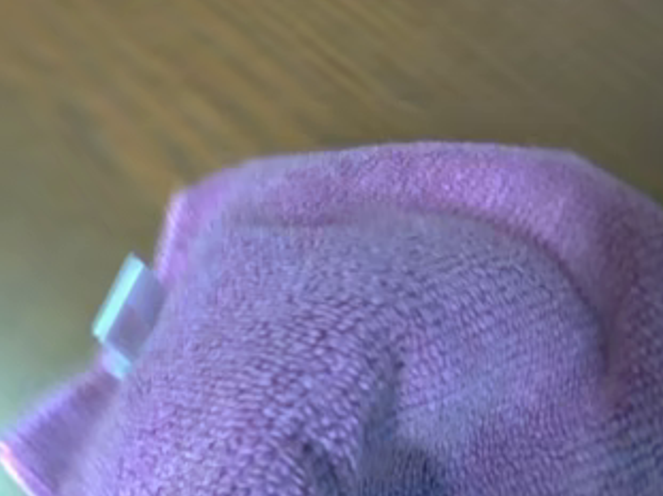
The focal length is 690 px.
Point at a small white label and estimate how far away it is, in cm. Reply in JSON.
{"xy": [122, 316], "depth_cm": 24.3}
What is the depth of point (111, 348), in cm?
23.9
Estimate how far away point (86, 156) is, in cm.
25.6
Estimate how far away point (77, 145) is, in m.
0.26
